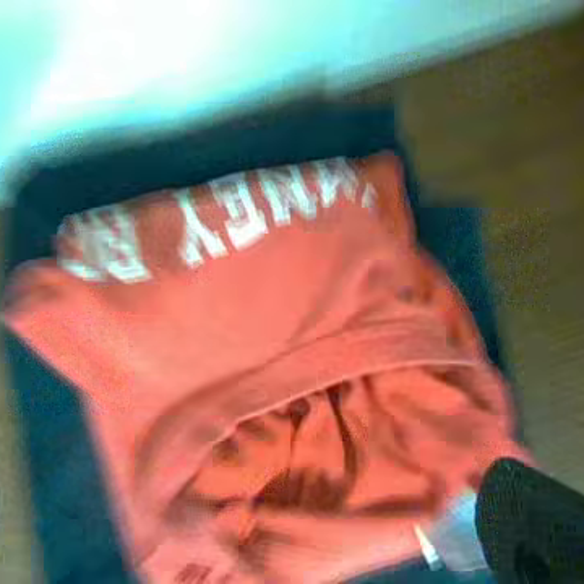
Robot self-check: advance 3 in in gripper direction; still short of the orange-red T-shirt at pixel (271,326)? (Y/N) Y
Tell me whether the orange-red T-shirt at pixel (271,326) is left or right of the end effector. right
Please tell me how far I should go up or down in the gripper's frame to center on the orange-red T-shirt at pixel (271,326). 2.1 in down
